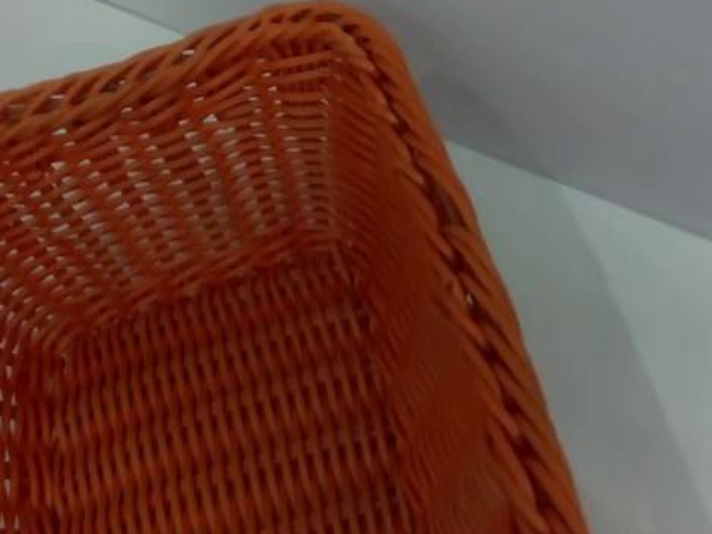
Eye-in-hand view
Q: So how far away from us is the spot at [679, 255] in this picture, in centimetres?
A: 30.7 centimetres
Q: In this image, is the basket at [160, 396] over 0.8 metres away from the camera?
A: no
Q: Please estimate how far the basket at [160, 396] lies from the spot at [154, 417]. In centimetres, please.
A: 0.8 centimetres
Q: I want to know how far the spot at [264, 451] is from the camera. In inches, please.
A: 12.0 inches
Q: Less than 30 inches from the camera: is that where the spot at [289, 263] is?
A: yes
